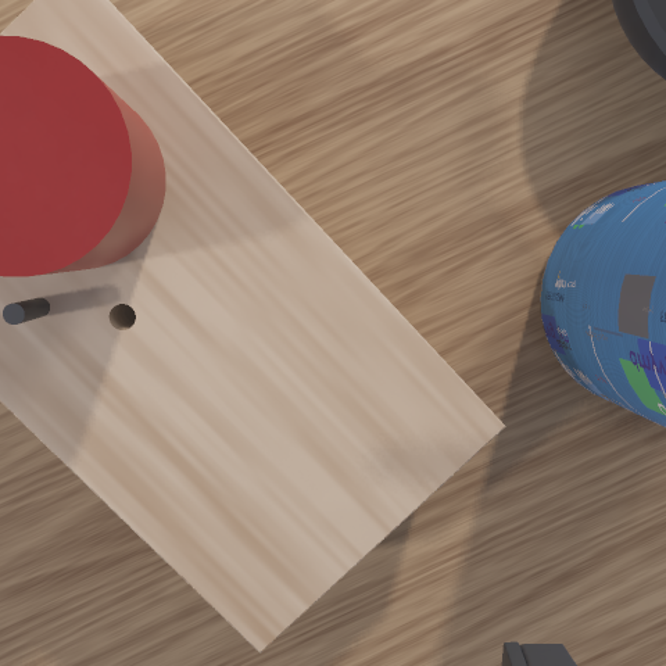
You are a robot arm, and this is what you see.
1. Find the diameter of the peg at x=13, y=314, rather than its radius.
Approx. 5mm.
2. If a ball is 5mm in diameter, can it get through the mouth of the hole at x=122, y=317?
Yes.
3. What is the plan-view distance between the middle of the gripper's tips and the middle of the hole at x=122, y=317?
Approx. 57mm.
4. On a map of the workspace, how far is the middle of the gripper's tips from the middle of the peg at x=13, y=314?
Approx. 72mm.
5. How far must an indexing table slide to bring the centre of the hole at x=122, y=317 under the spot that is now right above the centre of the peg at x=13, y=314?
Approx. 20mm.
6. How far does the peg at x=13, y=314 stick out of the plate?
Approx. 19mm.
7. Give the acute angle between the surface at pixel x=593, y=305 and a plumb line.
Approx. 0 deg.
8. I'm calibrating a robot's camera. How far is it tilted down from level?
Approx. 82 deg.
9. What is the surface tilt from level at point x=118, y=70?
Approx. 0 deg.
